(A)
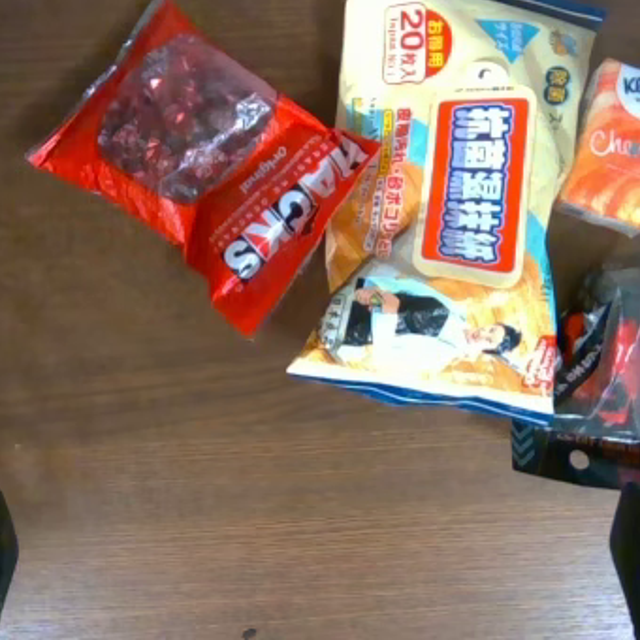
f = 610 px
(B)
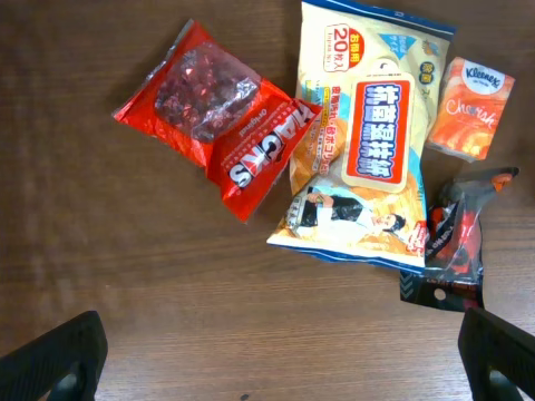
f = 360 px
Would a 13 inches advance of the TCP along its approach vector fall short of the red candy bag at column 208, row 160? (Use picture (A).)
no
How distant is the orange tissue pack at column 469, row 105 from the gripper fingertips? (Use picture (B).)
11.1 inches
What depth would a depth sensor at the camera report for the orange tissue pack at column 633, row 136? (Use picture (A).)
11.8 inches
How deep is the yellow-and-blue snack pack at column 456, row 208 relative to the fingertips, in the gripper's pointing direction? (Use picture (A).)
8.3 inches
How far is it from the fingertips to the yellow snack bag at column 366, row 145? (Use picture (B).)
8.7 inches
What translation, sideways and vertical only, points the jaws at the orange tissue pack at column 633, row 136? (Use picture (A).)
right: 6.1 inches, then up: 0.6 inches
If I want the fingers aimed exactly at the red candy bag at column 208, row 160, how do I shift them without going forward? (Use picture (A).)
left: 2.1 inches, then up: 0.1 inches
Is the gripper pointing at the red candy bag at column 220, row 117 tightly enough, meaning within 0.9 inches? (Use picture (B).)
no
